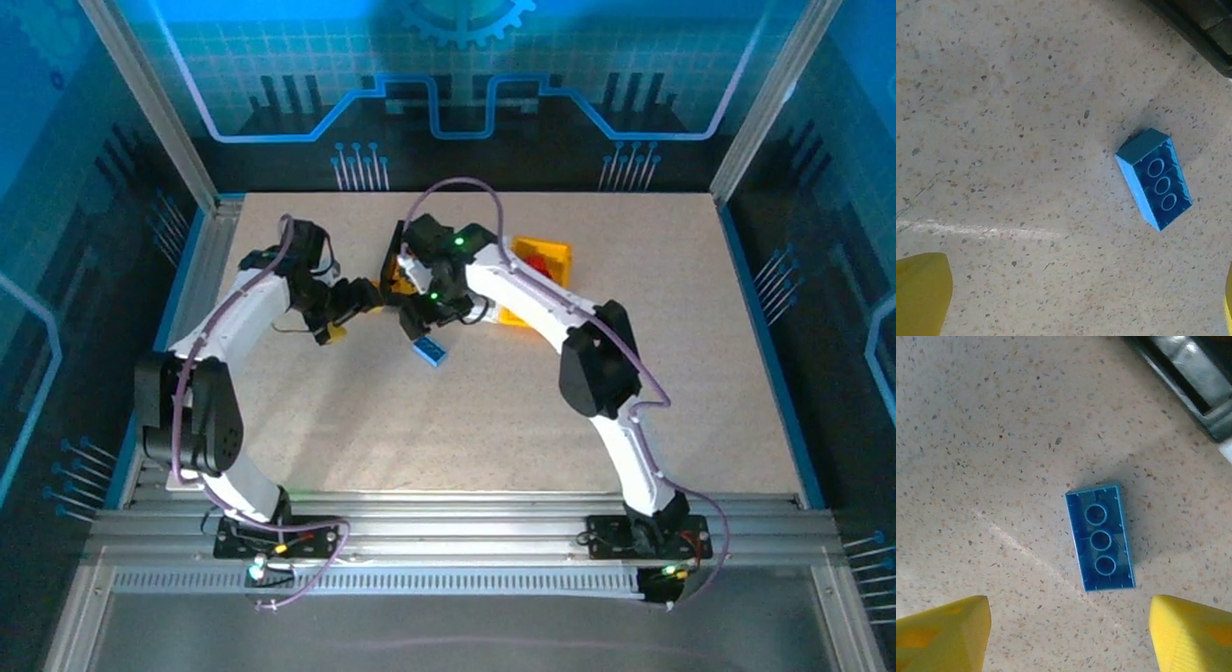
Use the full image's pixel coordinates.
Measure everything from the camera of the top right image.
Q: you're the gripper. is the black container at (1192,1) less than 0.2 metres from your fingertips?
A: yes
